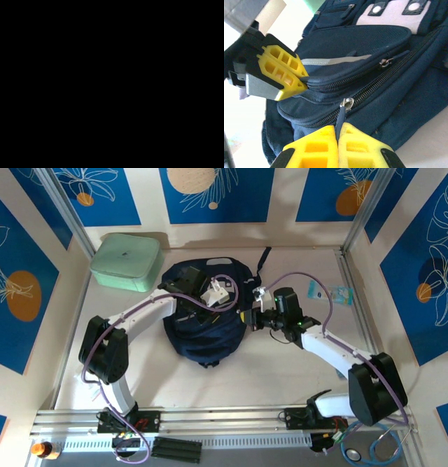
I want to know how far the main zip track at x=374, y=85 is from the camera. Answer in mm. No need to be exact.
130

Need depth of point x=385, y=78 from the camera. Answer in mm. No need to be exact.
132

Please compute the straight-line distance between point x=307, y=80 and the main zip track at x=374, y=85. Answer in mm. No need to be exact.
73

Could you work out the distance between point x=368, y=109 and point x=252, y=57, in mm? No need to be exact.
119

